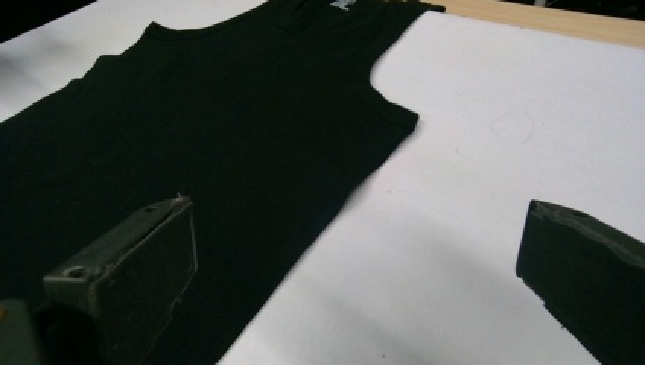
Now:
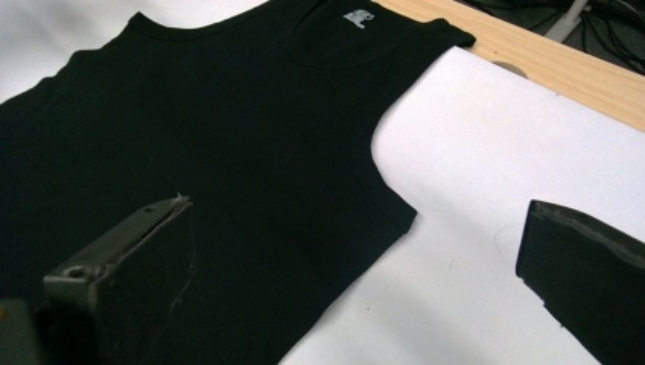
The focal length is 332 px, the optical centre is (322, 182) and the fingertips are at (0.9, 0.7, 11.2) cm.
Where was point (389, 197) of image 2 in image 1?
[392, 109]
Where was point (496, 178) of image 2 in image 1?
[483, 88]
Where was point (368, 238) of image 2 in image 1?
[379, 139]
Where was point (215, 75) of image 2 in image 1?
[225, 54]
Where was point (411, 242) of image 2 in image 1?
[418, 139]
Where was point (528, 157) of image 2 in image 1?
[507, 71]
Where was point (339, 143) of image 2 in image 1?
[342, 81]
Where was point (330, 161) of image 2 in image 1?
[336, 94]
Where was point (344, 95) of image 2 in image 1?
[340, 51]
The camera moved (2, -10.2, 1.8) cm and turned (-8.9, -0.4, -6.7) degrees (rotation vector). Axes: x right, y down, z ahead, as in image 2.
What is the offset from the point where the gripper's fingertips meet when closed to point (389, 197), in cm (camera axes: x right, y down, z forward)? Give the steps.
Match in image 1: (392, 109)
Lens distortion: small
Corrected for the turn = (392, 109) rotated by (8.9, 0.4, 6.7) degrees = (409, 62)
Shift in y = 62 − 197 = -135 px
Pixels from centre = 62 − 182 = -120 px
Depth = (focal length × move down − pixels from centre × move ahead) ÷ shift = (332 × (-10.2) − (-120) × 1.8) ÷ (-135) = (-3386.4 − (-216)) ÷ (-135) = -3170.4 ÷ (-135) = 23.5 cm
Right of the camera = (x − centre x) × depth ÷ focal length = (389 − 322) × 23.5 ÷ 332 = 4.7 cm
Down from the camera = (y − centre y) × depth ÷ focal length = (197 − 182) × 23.5 ÷ 332 = 1.1 cm
From the fingertips = (right, down, depth) − fingertips = (4.7, 1.1, 23.5) − (0.9, 0.7, 11.2) = (3.8, 0.4, 12.3) cm
Would the fingertips close on that exact spot? no
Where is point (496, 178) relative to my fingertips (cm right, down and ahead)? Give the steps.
Match in image 1: (483, 88)
Lens distortion: small
Corrected for the turn = (483, 88) rotated by (8.9, 0.4, 6.7) degrees = (508, 50)
Shift in y = 50 − 178 = -128 px
Pixels from centre = 50 − 182 = -132 px
Depth = (focal length × move down − pixels from centre × move ahead) ÷ shift = (332 × (-10.2) − (-132) × 1.8) ÷ (-128) = (-3386.4 − (-237.6)) ÷ (-128) = -3148.8 ÷ (-128) = 24.6 cm
Right of the camera = (x − centre x) × depth ÷ focal length = (496 − 322) × 24.6 ÷ 332 = 12.9 cm
Down from the camera = (y − centre y) × depth ÷ focal length = (178 − 182) × 24.6 ÷ 332 = -0.3 cm
From the fingertips = (right, down, depth) − fingertips = (12.9, -0.3, 24.6) − (0.9, 0.7, 11.2) = (12.0, -1.0, 13.4) cm
Would the fingertips close on that exact spot? no
